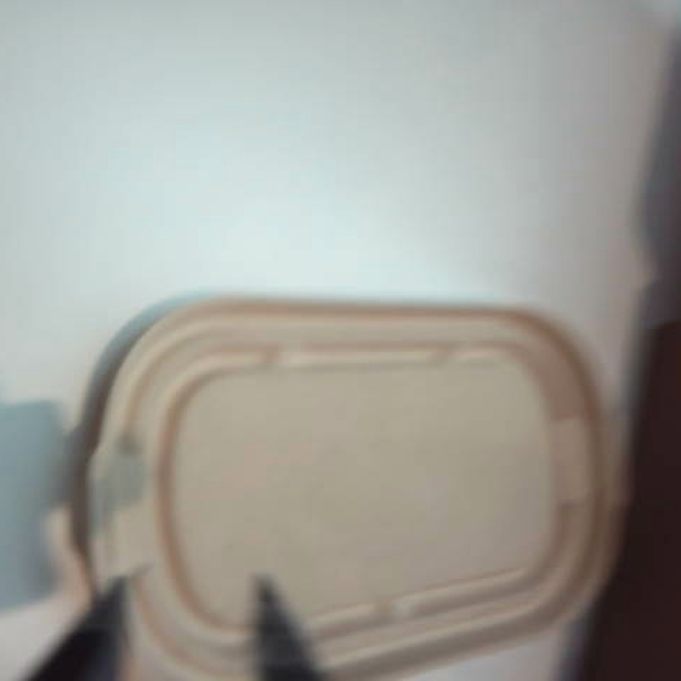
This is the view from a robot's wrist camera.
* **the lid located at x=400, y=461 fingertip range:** 147 millimetres.
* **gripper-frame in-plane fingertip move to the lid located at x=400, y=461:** Right: 60 millimetres; down: 69 millimetres.
